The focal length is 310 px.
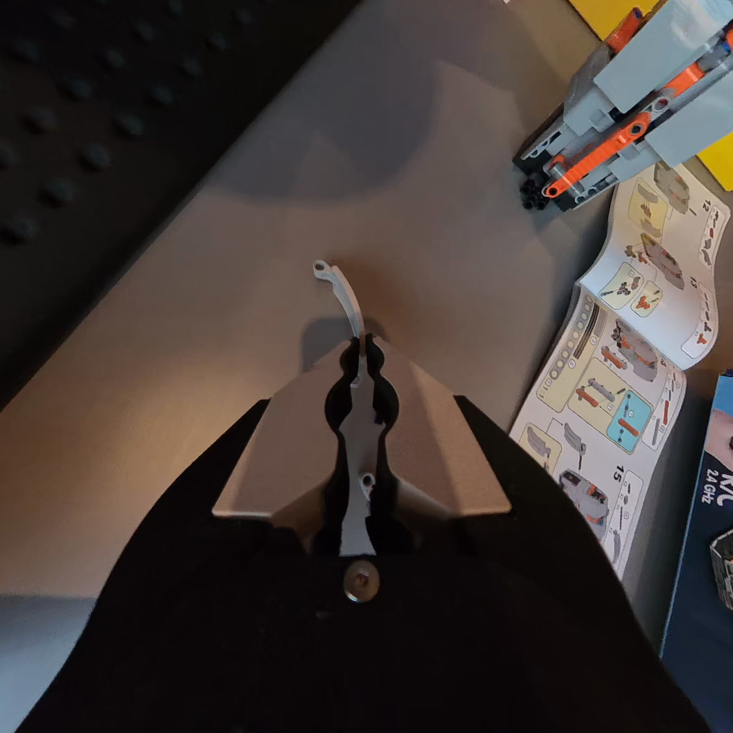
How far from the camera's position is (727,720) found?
0.163 meters

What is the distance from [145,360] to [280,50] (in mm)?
182

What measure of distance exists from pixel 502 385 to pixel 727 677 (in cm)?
19.5

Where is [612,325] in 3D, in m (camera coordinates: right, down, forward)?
(0.182, -0.030, 0.227)

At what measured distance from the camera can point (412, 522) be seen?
71mm

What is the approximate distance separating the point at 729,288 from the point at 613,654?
1.318 feet

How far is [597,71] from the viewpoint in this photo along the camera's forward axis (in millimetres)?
161

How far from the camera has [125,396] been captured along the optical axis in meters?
0.145

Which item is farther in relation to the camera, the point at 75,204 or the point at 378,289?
the point at 378,289

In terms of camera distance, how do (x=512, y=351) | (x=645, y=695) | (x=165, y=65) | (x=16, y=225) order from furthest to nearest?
(x=512, y=351) > (x=165, y=65) > (x=16, y=225) > (x=645, y=695)

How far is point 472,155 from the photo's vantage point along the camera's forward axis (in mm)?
218

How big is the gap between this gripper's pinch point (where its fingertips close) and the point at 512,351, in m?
0.117

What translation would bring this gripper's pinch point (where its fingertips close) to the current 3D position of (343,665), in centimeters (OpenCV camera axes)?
(-0.2, 5.4, -11.2)

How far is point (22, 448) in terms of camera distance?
0.132 m

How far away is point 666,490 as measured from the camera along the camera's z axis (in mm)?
237

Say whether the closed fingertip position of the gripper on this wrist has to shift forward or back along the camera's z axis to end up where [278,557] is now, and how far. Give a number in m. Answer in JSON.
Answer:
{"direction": "back", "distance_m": 0.097}

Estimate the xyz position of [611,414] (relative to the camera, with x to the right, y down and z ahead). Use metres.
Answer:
(0.178, 0.035, 0.223)

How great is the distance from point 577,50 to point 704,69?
185 millimetres

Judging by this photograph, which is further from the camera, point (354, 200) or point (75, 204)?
point (354, 200)

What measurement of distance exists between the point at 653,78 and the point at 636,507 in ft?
0.847

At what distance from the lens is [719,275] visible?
28.3 cm

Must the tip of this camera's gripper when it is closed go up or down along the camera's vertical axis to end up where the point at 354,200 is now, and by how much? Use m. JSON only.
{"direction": "up", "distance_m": 0.089}

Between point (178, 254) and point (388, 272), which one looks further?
point (388, 272)

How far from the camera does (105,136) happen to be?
13.6 cm

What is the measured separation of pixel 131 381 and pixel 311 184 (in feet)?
0.473

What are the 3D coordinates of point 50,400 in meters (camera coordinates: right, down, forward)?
(-0.140, 0.015, 0.137)

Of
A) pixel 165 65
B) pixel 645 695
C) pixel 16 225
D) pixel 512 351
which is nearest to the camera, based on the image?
pixel 645 695
